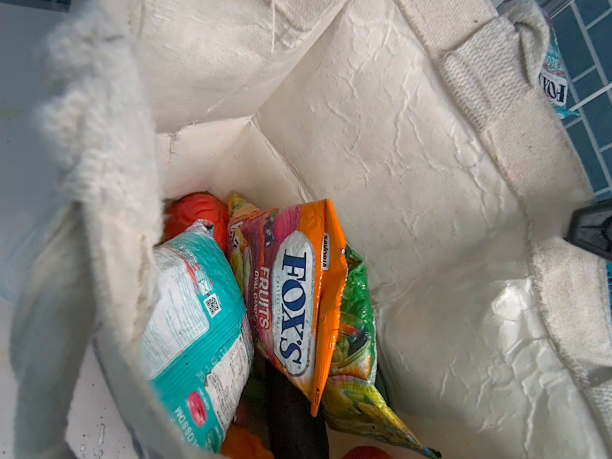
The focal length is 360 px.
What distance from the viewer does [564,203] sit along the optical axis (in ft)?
0.630

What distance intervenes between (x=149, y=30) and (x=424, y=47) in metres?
0.131

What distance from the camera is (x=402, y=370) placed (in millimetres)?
287

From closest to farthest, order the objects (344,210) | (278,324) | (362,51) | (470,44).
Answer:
(470,44), (362,51), (278,324), (344,210)

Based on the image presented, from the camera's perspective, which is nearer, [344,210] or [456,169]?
[456,169]

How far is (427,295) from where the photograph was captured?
266 millimetres

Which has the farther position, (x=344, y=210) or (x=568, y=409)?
(x=344, y=210)

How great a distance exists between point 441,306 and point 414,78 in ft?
0.451

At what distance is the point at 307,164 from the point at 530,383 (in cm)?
19.1

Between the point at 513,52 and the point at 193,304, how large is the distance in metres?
0.196

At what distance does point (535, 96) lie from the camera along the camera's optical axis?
0.613 feet

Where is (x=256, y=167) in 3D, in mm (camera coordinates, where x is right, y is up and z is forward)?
(-42, 44, 298)

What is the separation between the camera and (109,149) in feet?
0.210

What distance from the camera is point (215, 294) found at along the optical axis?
0.224 meters

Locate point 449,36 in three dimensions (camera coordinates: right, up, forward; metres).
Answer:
(0.065, 0.081, 0.189)

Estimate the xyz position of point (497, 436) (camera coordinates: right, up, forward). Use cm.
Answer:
(12.0, -12.3, 22.6)

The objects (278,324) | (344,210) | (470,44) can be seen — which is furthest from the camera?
(344,210)

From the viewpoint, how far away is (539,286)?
20.2 centimetres

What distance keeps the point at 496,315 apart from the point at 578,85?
0.694 meters

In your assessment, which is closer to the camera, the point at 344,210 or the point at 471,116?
the point at 471,116

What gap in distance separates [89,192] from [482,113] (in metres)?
0.185

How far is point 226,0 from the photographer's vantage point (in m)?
0.127

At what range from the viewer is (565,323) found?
0.198 m
